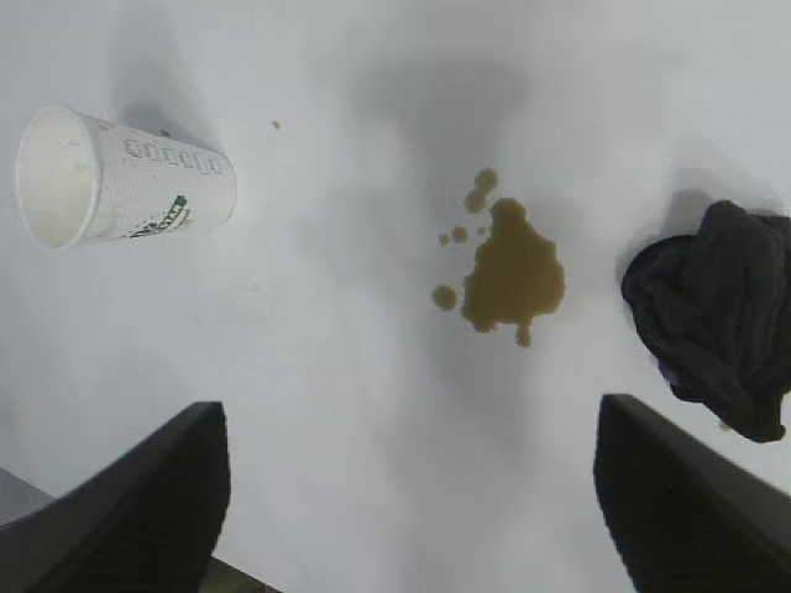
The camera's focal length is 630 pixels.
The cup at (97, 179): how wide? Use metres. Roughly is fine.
0.06 metres.
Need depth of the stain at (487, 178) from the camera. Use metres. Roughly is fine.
0.35 metres.
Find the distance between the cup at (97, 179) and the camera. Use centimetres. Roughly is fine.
32 centimetres.
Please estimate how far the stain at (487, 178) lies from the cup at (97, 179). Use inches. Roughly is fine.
8 inches.
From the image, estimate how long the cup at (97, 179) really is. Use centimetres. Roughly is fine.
12 centimetres.
